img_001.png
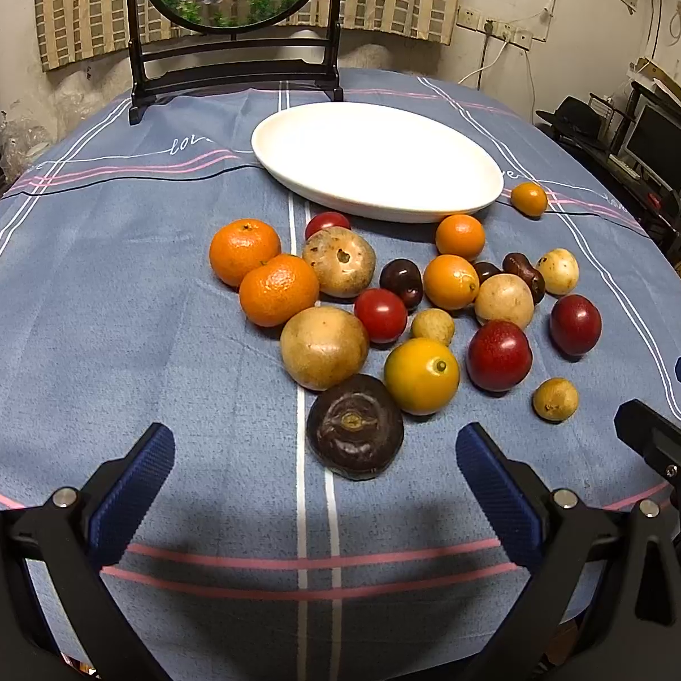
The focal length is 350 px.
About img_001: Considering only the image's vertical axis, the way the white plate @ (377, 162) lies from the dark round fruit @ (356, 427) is up.
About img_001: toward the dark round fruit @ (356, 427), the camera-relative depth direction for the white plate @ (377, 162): closer
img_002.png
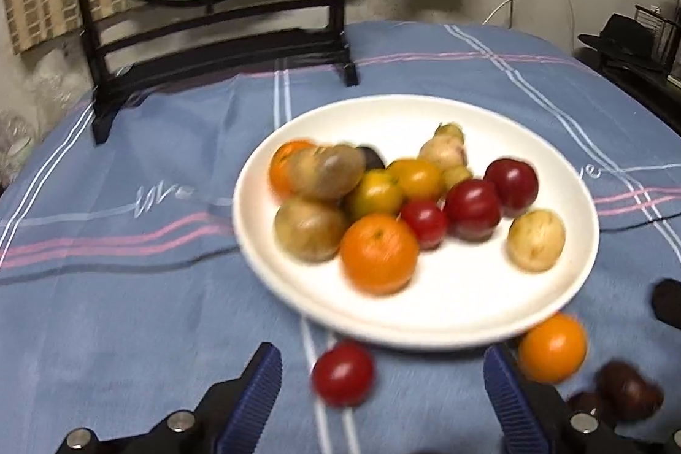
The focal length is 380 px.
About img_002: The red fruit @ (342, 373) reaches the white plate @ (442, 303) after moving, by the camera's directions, 5 cm right, 3 cm up and 5 cm forward.
